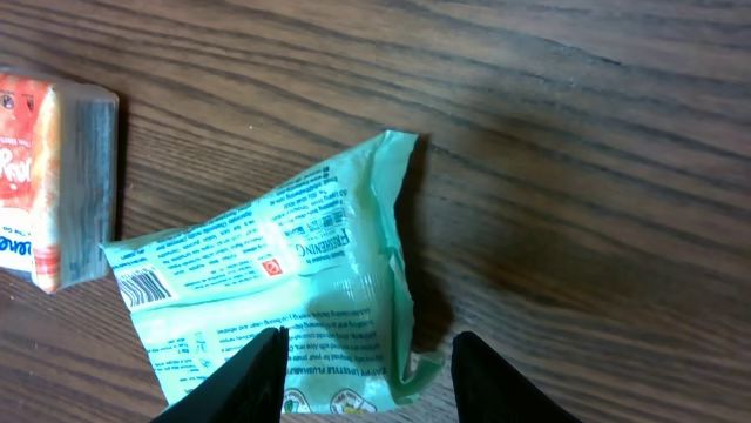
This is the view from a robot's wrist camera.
The forward offset of the green packet from the gripper's fingertips along the approach axis is 0.7 in.
To line up with the green packet, the gripper must shift left.
In end-effector coordinates, the vertical delta from the gripper's pointing axis to the green packet is 0.5 in up.
